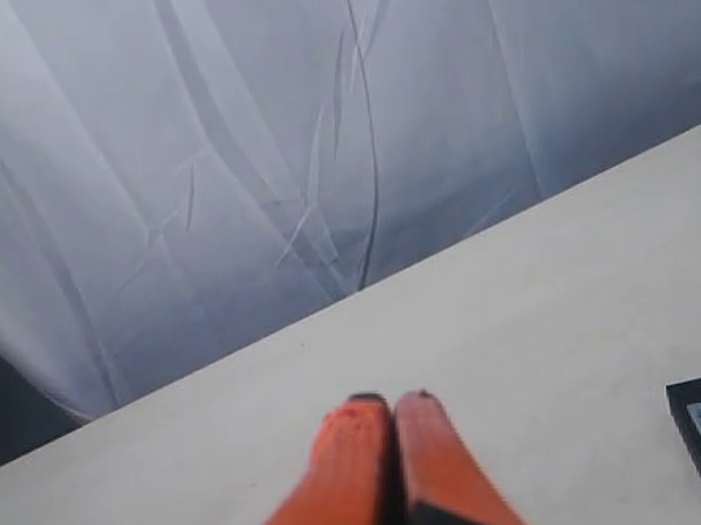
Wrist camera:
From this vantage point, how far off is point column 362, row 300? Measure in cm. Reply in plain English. From the lens, point column 362, row 300 is about 75.4 cm away.
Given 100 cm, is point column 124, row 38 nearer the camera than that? Yes
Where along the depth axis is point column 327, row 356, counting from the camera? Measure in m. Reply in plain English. Point column 327, row 356 sits 0.693 m from the camera.
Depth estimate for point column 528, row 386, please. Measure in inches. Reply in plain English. The distance from the camera to point column 528, row 386 is 22.5 in.
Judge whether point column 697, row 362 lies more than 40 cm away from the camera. Yes
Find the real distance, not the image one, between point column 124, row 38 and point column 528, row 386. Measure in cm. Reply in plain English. A string stretched from point column 124, row 38 to point column 528, row 386 would measure 45.4 cm.
